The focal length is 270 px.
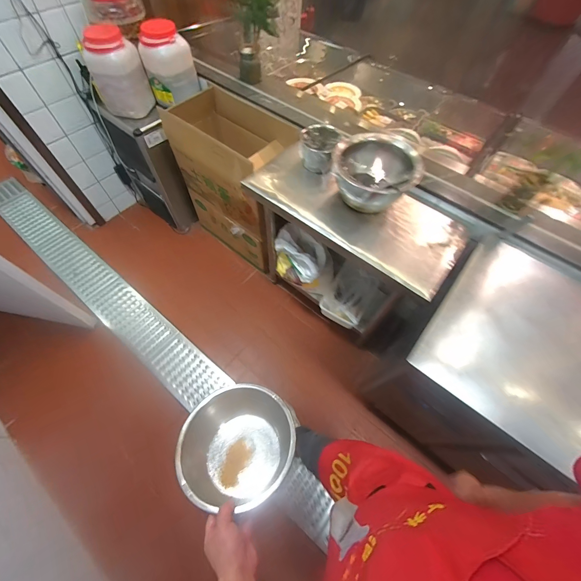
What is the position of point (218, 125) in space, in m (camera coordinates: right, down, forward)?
(-0.401, -0.916, 1.513)

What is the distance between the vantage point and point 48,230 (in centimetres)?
189.4

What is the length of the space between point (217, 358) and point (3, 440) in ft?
3.119

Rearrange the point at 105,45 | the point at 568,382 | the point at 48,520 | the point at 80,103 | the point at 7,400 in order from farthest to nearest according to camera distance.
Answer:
the point at 80,103
the point at 7,400
the point at 105,45
the point at 48,520
the point at 568,382

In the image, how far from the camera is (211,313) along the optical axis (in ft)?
5.170

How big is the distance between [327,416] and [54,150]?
2100 mm

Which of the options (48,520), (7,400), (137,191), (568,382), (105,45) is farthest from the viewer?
(137,191)

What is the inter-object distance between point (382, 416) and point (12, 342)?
1.990 metres

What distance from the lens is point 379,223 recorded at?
95.6cm

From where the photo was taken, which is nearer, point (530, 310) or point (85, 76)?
point (530, 310)

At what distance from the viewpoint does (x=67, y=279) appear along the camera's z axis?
5.495 feet

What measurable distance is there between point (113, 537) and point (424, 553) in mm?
1403

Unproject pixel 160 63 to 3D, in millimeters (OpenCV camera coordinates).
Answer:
(-609, -1061, 1271)

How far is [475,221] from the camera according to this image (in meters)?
0.974

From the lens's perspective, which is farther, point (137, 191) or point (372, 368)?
point (137, 191)

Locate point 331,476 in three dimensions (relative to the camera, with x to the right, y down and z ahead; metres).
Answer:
(0.110, 0.499, 0.728)

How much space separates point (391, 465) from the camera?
608 millimetres

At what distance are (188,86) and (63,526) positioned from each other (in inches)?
79.49

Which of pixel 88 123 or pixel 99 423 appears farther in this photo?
pixel 88 123

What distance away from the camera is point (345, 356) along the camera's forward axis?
4.856ft

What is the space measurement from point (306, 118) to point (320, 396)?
4.454 ft

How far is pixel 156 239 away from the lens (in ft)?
6.166

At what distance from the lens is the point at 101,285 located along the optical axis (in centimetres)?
166.7
